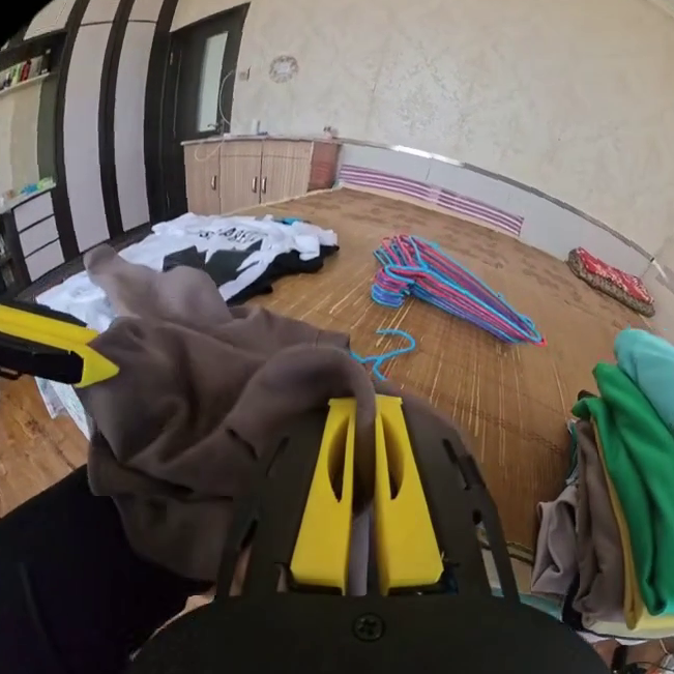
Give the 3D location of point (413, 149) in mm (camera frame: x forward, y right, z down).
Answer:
(1988, 534, -1469)

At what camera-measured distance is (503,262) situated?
4.107 ft

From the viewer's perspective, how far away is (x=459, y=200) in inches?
78.83

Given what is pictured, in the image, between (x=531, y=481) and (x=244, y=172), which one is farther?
(x=244, y=172)

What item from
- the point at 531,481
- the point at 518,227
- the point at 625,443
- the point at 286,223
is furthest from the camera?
the point at 518,227

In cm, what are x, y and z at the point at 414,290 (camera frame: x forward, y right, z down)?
(72.5, 19.4, -12.3)

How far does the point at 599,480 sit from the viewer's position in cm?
18.9

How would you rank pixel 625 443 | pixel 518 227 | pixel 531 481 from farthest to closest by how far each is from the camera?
1. pixel 518 227
2. pixel 531 481
3. pixel 625 443

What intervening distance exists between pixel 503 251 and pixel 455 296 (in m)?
1.17

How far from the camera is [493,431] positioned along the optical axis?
39.1cm

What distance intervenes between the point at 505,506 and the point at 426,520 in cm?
34.0

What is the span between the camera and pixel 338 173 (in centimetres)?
230.1

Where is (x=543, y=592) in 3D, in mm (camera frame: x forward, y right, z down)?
(191, 241, 289)

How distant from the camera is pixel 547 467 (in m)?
0.34

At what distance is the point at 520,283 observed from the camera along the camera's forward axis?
1050 mm

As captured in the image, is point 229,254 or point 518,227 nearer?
point 229,254

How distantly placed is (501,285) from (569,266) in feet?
4.28

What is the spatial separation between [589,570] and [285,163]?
2.45 m

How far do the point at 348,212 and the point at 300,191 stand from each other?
0.76 m

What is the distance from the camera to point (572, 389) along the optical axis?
0.51m

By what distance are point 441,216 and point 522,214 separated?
0.66 meters

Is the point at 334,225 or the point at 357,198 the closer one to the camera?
the point at 334,225

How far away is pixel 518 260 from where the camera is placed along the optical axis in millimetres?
1390
